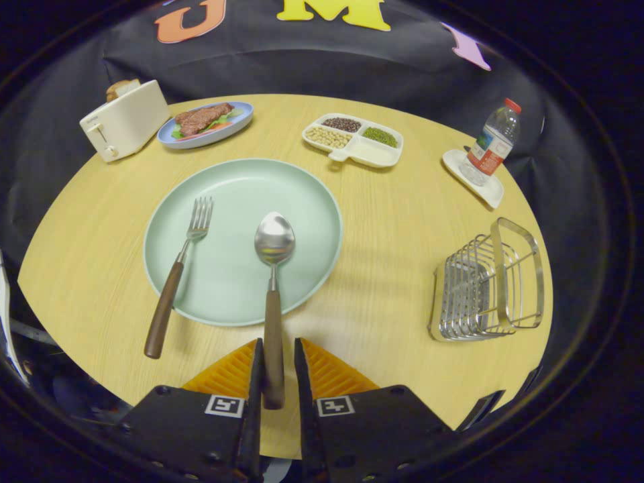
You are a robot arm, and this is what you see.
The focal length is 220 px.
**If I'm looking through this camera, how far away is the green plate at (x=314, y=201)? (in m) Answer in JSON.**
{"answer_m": 0.233}

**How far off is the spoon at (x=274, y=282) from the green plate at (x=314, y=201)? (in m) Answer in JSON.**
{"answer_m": 0.111}

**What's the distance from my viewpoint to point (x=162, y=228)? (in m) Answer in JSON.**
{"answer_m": 0.193}

